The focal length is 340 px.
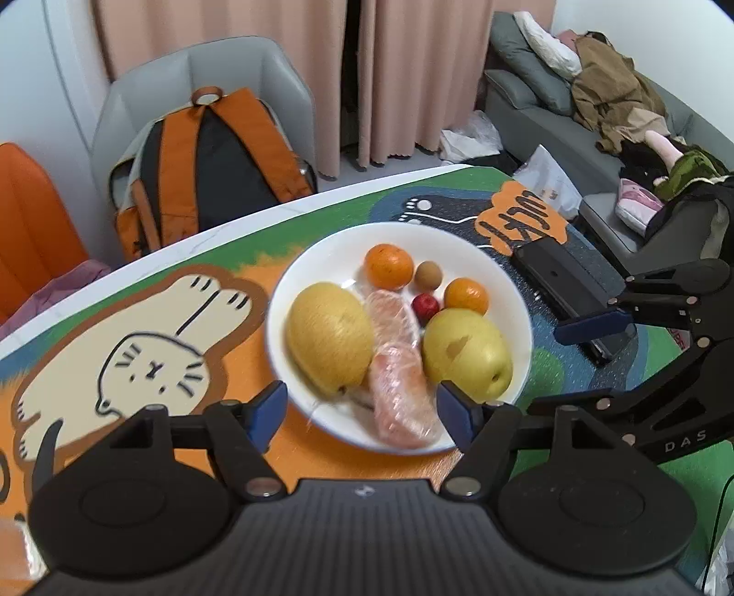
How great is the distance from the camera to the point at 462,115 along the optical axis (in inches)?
69.10

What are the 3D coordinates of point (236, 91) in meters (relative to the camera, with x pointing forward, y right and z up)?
(0.516, -0.240, 0.404)

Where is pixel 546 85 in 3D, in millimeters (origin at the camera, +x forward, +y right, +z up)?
(1386, 1003, 1209)

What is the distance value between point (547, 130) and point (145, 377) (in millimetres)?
1849

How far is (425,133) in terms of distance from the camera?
1.751m

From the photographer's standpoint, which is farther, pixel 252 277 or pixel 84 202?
pixel 84 202

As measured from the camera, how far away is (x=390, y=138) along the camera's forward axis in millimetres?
1646

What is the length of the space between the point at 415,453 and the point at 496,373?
0.236ft

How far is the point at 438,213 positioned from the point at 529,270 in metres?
0.128

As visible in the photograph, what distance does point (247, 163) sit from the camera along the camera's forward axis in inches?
20.85

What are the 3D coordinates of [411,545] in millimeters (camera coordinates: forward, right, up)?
(43, 7, -37)

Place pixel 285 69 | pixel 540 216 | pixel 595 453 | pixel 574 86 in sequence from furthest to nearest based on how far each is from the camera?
1. pixel 574 86
2. pixel 285 69
3. pixel 540 216
4. pixel 595 453

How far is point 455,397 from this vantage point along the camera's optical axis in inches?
4.87

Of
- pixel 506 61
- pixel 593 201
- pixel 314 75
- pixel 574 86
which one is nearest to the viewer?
pixel 593 201

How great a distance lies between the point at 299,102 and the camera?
568 mm

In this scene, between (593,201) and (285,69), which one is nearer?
(285,69)

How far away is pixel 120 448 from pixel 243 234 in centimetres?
32.8

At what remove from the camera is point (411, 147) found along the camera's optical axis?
1.758 meters

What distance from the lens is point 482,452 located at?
0.239 feet

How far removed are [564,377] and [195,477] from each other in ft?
1.003

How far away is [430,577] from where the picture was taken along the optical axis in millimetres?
36

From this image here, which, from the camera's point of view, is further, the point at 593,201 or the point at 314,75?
the point at 314,75

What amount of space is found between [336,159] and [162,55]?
989 millimetres
